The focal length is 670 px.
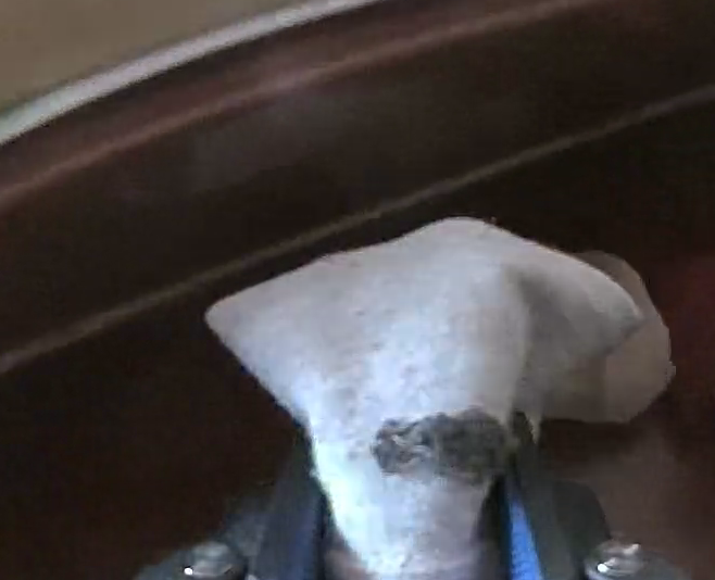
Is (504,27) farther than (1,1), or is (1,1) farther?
(504,27)

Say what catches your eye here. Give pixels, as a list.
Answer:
- dark drawer (21, 480)

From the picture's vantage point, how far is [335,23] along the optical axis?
11.1 cm

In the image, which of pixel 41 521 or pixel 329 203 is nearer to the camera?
pixel 329 203

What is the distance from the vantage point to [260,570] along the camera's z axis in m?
0.08

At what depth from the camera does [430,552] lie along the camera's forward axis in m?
0.09

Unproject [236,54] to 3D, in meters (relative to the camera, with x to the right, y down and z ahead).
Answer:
(-0.021, -0.040, 0.109)

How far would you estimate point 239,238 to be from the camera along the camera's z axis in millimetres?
140

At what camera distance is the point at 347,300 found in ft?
0.36

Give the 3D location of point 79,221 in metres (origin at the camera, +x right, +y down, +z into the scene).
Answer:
(-0.051, -0.012, 0.114)

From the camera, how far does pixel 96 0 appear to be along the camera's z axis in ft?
0.32

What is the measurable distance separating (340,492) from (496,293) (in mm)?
39

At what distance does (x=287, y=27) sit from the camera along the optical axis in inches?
4.35

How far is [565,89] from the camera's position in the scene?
0.465 ft

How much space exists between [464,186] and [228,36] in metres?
0.07

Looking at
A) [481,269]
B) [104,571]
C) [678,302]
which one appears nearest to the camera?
[481,269]

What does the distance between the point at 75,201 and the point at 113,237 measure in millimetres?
14

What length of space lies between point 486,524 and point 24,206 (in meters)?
0.09
